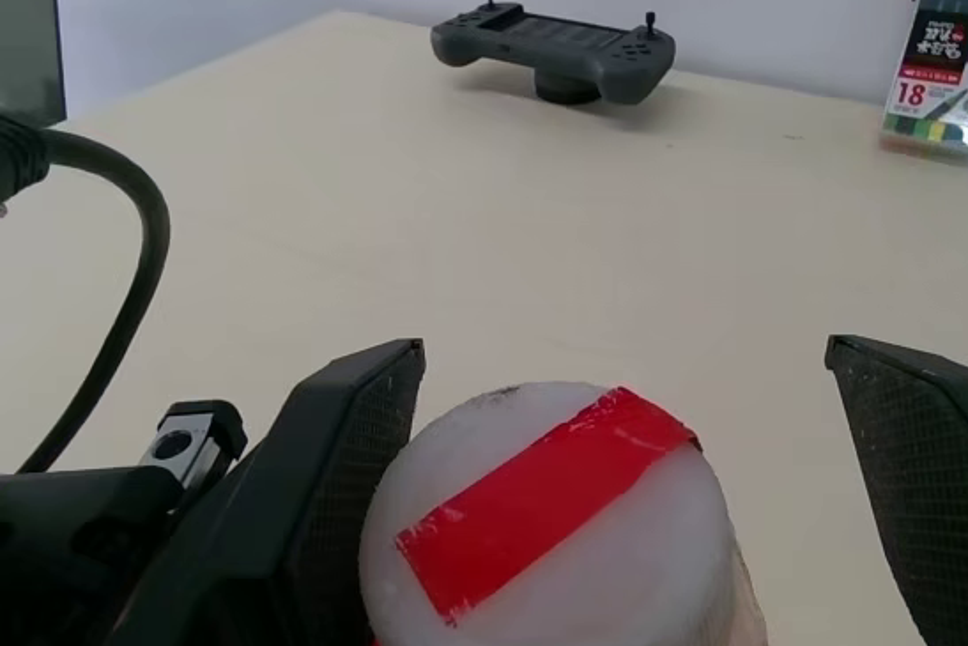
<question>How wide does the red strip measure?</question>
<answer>1.0 centimetres</answer>
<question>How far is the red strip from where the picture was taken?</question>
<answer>7.0 centimetres</answer>
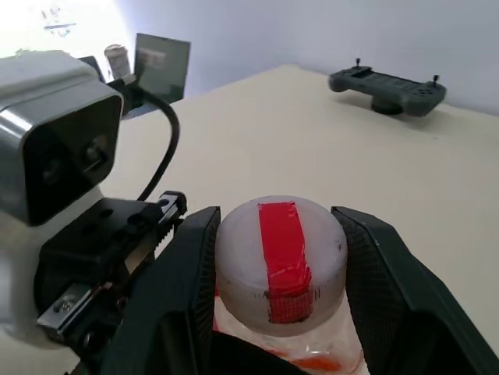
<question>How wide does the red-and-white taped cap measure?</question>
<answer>3.4 centimetres</answer>
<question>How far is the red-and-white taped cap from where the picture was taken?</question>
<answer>7.9 centimetres</answer>
